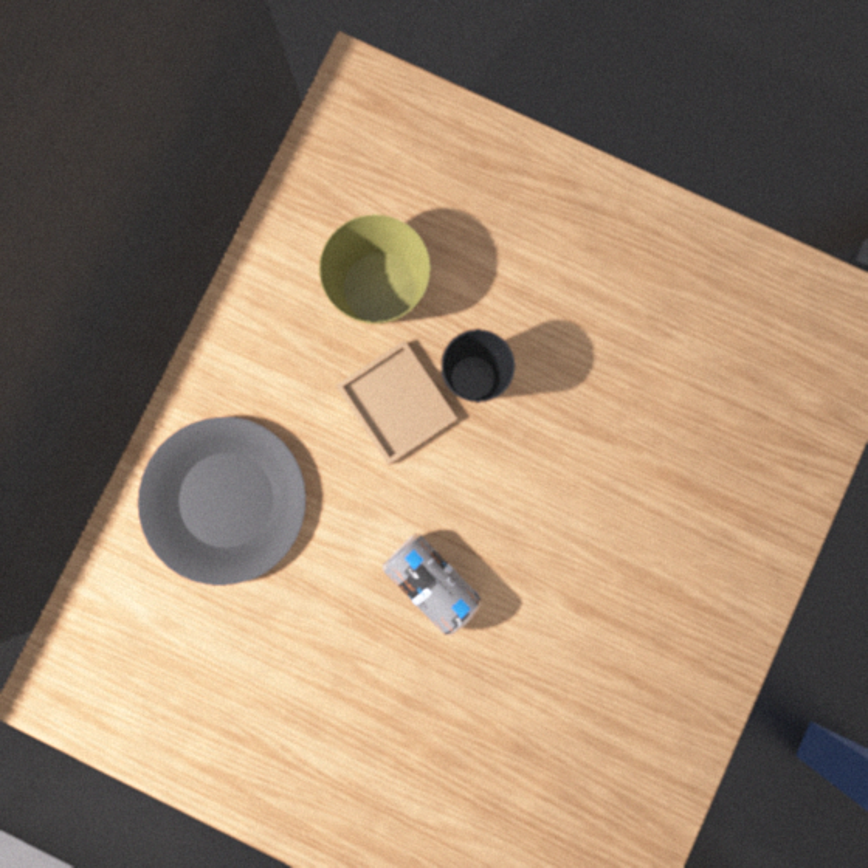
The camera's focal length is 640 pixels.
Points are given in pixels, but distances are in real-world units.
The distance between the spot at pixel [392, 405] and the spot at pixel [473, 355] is 5 inches.
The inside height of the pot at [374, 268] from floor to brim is 3 inches.
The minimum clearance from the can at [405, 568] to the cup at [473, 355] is 7 inches.
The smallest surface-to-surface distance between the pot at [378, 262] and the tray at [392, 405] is 1 inch.
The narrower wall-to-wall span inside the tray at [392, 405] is 4 inches.
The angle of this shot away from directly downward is 4°.
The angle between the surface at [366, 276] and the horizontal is 0°.
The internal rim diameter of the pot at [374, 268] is 5 inches.
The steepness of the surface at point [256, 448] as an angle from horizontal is 23°.
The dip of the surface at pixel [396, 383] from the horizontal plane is 0°.
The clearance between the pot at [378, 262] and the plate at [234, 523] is 7 inches.
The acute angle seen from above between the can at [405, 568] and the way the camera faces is 44°.
